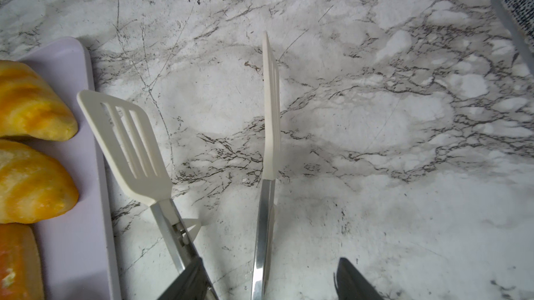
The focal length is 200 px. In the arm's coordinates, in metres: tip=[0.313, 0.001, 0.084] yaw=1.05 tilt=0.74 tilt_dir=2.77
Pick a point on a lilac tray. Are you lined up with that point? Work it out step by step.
Lilac tray: pixel (74, 237)
Spot straight below the gripper: (282, 246)
Offset right in the image ≈ -0.197 m
Offset up in the image ≈ 0.006 m
Image right, in the arm's axes = (cos(yaw), sin(yaw)) = (cos(1.05), sin(1.05)) = (0.498, 0.867)
Image up, in the arm's axes = (-sin(yaw), cos(yaw)) = (-0.867, 0.498)
Move = offset right × image right + offset up × image up = -0.197 × (0.498, 0.867) + 0.006 × (-0.867, 0.498) = (-0.103, -0.168) m
New position = tip + move = (0.313, 0.001) + (-0.103, -0.168) = (0.210, -0.167) m
Length of the move = √((-0.103)² + (-0.168)²) = 0.197 m
Lined up (within 0.02 m)? 0.197 ≥ 0.02, so no
